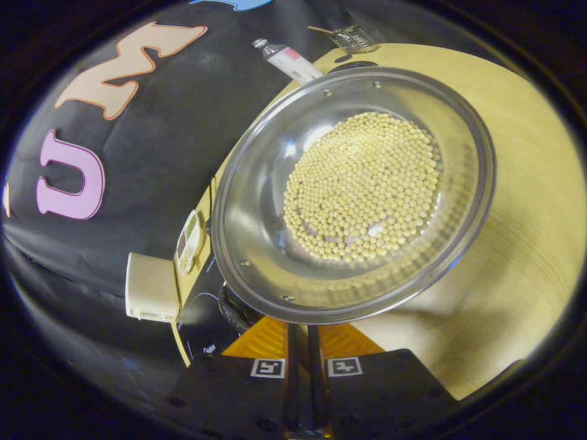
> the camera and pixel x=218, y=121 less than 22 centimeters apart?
Nope
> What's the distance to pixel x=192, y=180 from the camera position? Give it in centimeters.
46.8 centimeters
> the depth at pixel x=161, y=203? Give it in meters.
0.453 meters
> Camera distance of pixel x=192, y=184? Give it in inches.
18.6 inches
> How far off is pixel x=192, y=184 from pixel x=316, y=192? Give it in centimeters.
41.3 centimeters
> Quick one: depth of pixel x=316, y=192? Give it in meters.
0.198 meters
